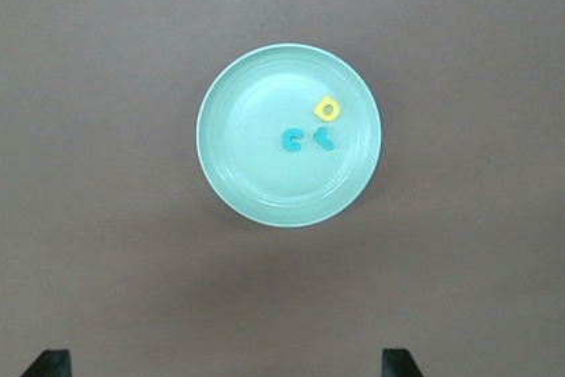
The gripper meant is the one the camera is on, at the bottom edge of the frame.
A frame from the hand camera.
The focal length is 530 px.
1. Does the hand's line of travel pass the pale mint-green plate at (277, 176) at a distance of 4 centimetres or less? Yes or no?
Yes
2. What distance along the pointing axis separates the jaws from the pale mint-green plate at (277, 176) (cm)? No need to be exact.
42 centimetres
